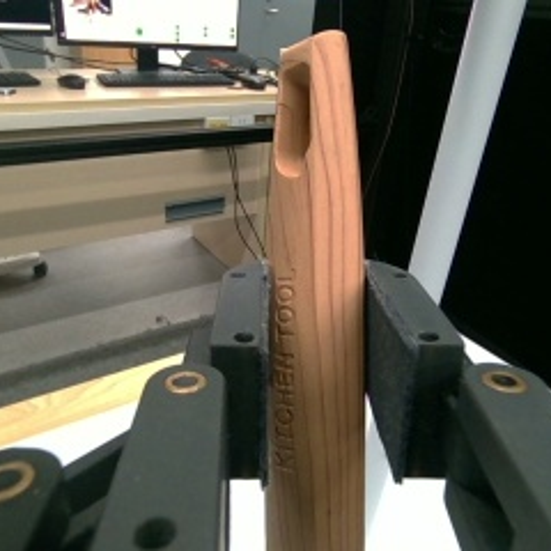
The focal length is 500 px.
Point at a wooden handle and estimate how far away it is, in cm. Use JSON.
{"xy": [313, 492], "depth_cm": 9.5}
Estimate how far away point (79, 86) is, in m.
1.388
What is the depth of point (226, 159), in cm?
156.4
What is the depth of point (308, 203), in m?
0.089
